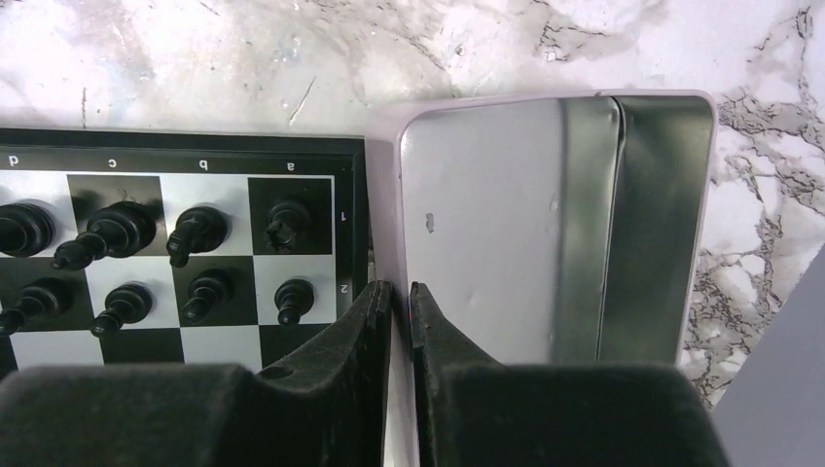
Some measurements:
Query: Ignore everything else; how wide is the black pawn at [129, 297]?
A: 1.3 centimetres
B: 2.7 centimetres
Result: A
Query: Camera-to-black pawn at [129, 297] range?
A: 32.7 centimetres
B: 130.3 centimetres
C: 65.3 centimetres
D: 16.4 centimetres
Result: D
